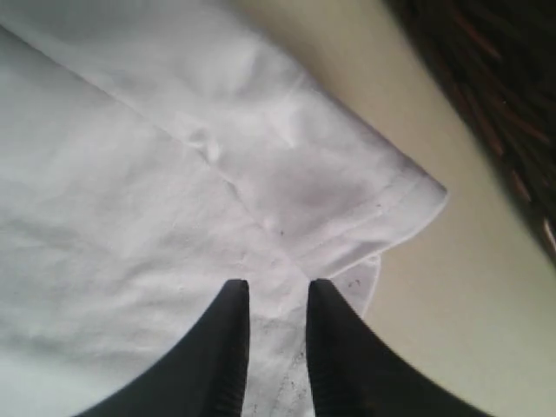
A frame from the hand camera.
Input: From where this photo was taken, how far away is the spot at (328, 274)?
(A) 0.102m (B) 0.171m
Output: B
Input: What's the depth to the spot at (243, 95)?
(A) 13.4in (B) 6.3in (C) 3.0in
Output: B
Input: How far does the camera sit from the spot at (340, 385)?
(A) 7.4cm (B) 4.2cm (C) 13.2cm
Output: A
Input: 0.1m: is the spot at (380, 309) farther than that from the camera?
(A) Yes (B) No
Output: A
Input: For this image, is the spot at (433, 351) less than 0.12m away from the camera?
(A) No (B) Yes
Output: A
